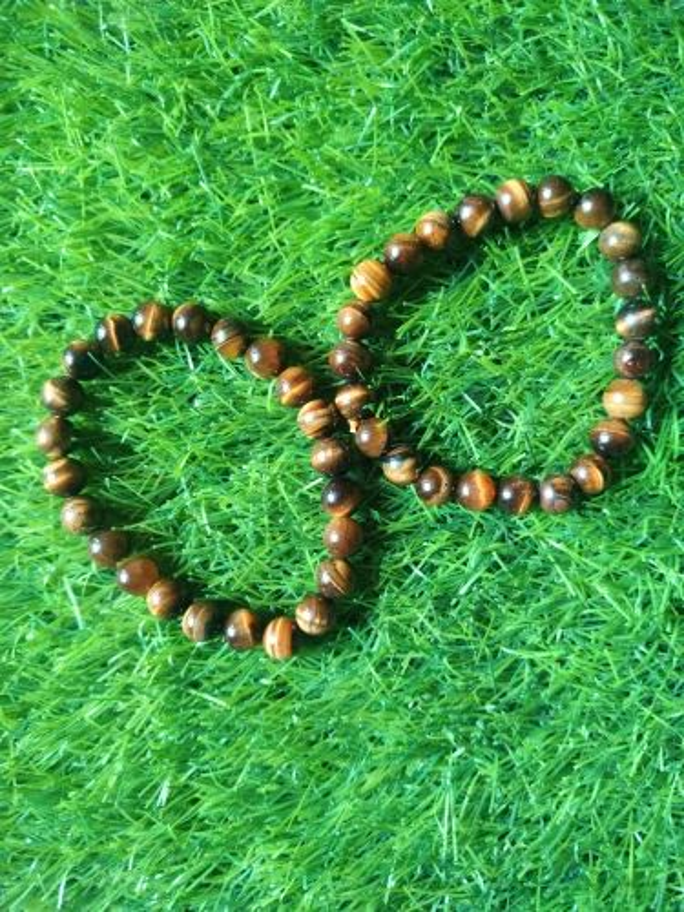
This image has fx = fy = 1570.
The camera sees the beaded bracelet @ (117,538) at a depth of 31.1 centimeters.
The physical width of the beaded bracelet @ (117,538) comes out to 7.4 centimeters.
